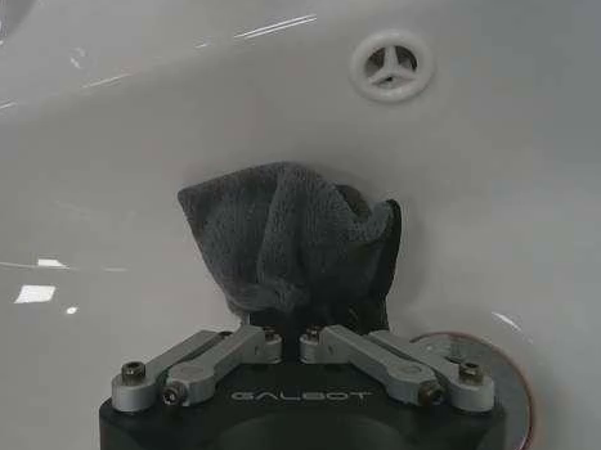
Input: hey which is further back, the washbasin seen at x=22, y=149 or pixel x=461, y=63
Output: the washbasin seen at x=22, y=149
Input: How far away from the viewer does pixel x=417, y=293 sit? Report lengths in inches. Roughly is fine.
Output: approx. 9 inches
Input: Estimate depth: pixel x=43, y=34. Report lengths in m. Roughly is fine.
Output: approx. 0.23 metres
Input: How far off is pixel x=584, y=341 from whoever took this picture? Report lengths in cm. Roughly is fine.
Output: approx. 21 centimetres
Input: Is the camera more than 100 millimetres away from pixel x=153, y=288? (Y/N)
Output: Y
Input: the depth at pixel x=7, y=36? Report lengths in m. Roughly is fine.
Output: approx. 0.24 metres
